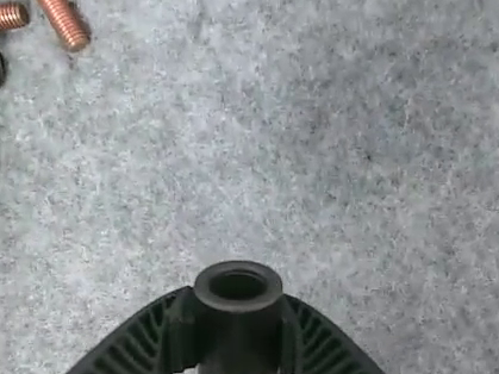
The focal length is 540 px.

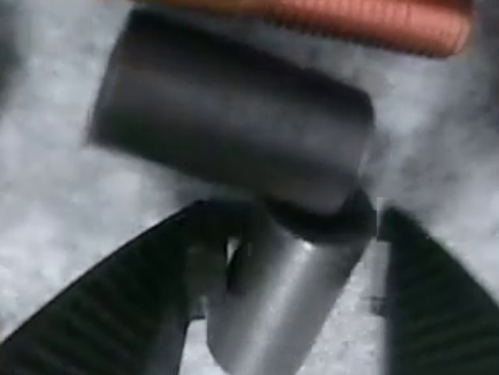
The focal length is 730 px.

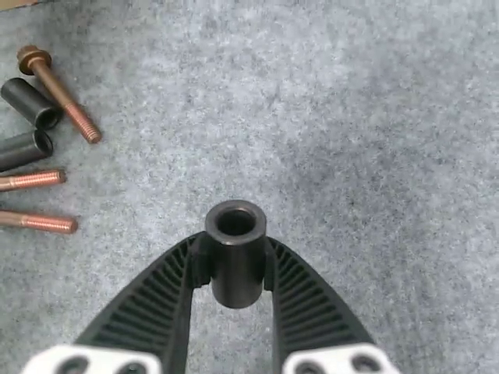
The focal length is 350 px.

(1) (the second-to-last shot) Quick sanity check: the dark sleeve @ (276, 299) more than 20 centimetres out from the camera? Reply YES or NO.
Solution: NO.
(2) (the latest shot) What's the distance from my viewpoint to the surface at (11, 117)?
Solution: 23.2 centimetres.
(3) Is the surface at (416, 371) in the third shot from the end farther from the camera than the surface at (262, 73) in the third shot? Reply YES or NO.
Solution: NO.
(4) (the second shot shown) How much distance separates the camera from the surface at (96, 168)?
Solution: 11.4 centimetres.
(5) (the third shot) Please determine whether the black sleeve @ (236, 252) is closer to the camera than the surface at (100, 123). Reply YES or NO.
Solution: YES.
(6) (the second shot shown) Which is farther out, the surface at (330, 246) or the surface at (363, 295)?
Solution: The surface at (363, 295).
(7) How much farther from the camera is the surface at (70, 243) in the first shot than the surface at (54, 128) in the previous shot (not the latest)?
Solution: 10.6 centimetres.
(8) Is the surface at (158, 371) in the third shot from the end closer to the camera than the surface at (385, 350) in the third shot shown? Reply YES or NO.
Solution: YES.
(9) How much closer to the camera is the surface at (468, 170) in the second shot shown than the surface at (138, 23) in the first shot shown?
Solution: 9.6 centimetres.
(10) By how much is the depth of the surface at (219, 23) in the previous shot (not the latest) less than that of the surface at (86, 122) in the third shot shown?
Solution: 12.4 centimetres.
